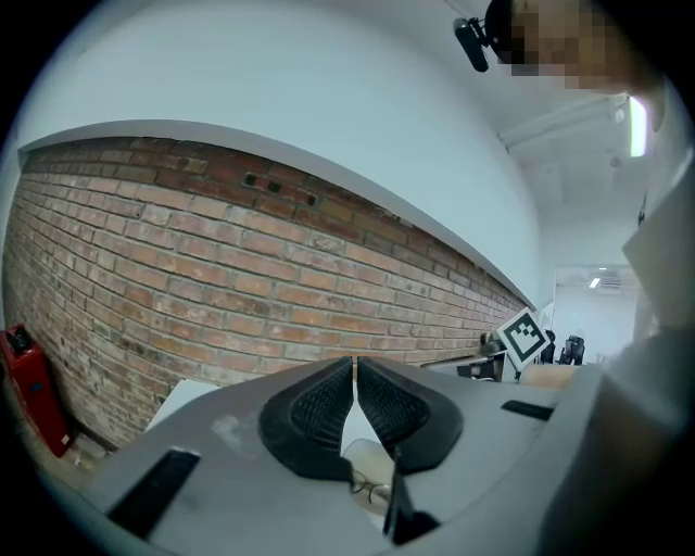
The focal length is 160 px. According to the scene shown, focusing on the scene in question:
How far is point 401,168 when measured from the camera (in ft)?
1.410

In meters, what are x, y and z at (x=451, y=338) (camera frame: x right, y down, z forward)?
(0.544, 0.329, 0.766)

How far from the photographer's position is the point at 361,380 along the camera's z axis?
0.100 m

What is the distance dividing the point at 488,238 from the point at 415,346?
642 millimetres

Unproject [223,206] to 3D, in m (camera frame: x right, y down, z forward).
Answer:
(-0.350, -0.195, 0.369)

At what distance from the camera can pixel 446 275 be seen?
72.7 centimetres

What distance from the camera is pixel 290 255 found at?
17.77 inches

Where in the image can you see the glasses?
[369,490]

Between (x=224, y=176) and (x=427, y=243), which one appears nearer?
(x=224, y=176)

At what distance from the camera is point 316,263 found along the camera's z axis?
483 mm

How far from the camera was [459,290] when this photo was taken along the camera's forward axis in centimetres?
77.9

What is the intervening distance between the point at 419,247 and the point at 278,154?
594 mm

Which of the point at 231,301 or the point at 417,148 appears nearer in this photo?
the point at 231,301

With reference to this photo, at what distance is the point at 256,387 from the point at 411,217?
591 mm

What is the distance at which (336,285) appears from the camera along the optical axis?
50.8 centimetres

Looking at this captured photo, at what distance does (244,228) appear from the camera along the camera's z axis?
0.398m

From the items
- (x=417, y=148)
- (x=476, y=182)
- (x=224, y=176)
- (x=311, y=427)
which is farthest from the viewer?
(x=476, y=182)

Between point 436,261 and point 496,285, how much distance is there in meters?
0.818
